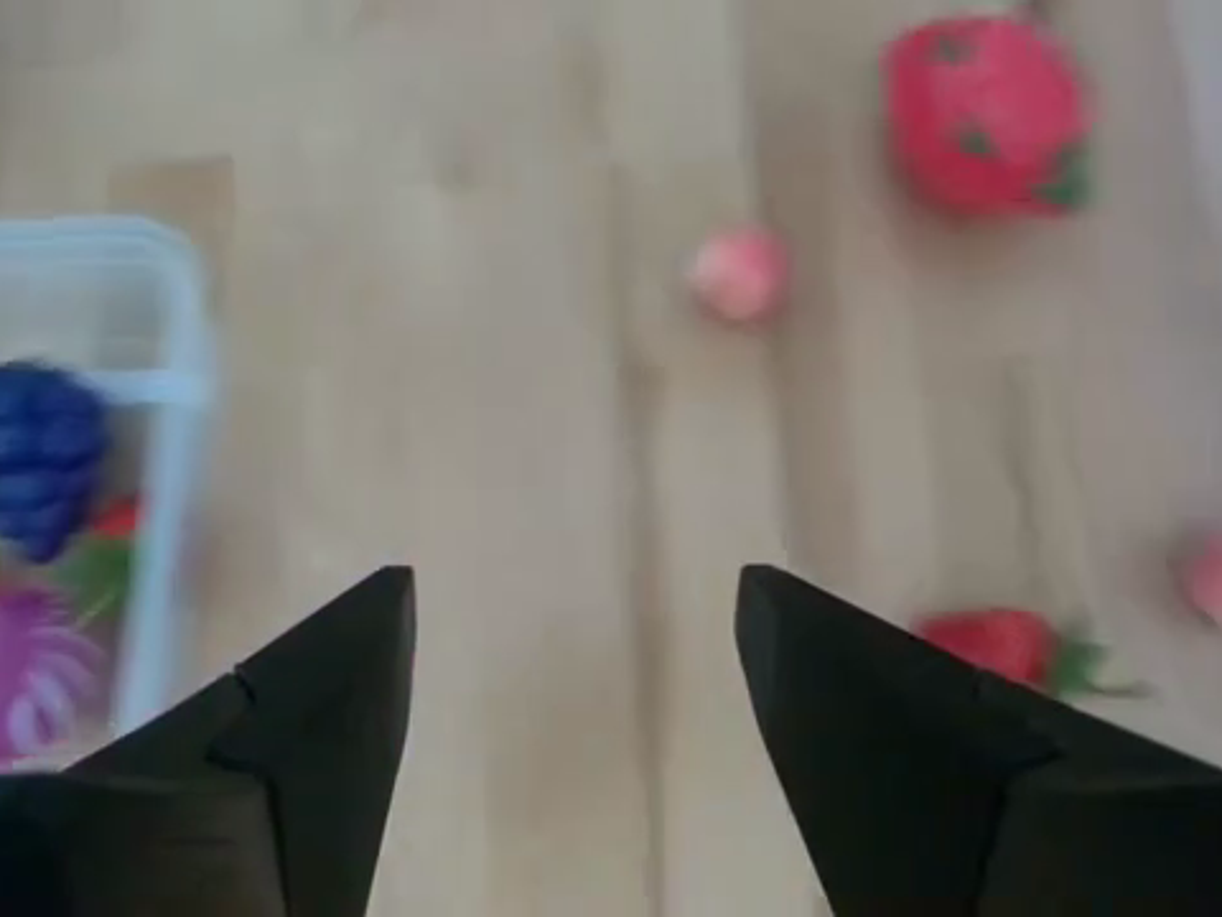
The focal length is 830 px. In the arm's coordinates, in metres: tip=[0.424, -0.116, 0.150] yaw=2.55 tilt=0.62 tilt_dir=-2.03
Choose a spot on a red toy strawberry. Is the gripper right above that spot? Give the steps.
Red toy strawberry: pixel (986, 92)
Going straight down, the gripper lands at: (589, 653)
Gap right in the picture ≈ 0.116 m
Gap up in the picture ≈ 0.152 m
Picture right, in the arm's axes = (cos(yaw), sin(yaw)) = (cos(2.55), sin(2.55)) = (-0.830, 0.558)
Picture up, in the arm's axes = (-sin(yaw), cos(yaw)) = (-0.558, -0.830)
Move = gap right * picture right + gap up * picture up = 0.116 * (-0.830, 0.558) + 0.152 * (-0.558, -0.830) = (-0.181, -0.061) m
New position = tip + move = (0.424, -0.116) + (-0.181, -0.061) = (0.243, -0.177) m
Length of the move = sqrt((-0.181)^2 + (-0.061)^2) = 0.191 m
Lined up (within 0.02 m)? 0.191 >= 0.02, so no
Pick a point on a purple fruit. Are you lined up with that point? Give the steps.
Purple fruit: pixel (1, 678)
Going straight down, the gripper lands at: (589, 653)
Gap right in the picture ≈ -0.163 m
Gap up in the picture ≈ -0.008 m
Picture right, in the arm's axes = (cos(yaw), sin(yaw)) = (cos(2.55), sin(2.55)) = (-0.830, 0.558)
Picture up, in the arm's axes = (-sin(yaw), cos(yaw)) = (-0.558, -0.830)
Move = gap right * picture right + gap up * picture up = -0.163 * (-0.830, 0.558) + (-0.008) * (-0.558, -0.830) = (0.140, -0.084) m
New position = tip + move = (0.424, -0.116) + (0.140, -0.084) = (0.564, -0.200) m
Length of the move = sqrt(0.140^2 + (-0.084)^2) = 0.163 m
Lined up (within 0.02 m)? 0.163 >= 0.02, so no
